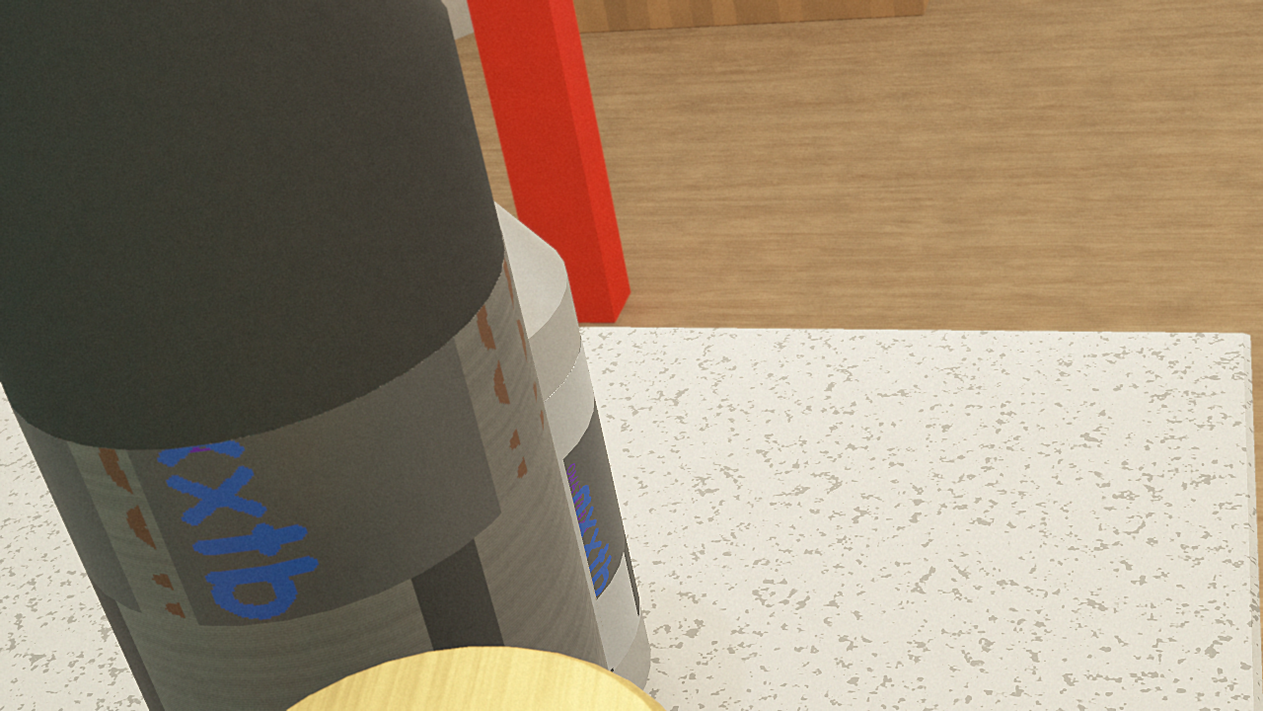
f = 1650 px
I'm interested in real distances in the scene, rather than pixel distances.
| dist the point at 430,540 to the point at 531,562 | 2 cm |
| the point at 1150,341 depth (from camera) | 46 cm |
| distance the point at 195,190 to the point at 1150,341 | 33 cm |
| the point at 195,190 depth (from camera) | 20 cm |
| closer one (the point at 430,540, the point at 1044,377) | the point at 430,540 |
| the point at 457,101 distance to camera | 23 cm |
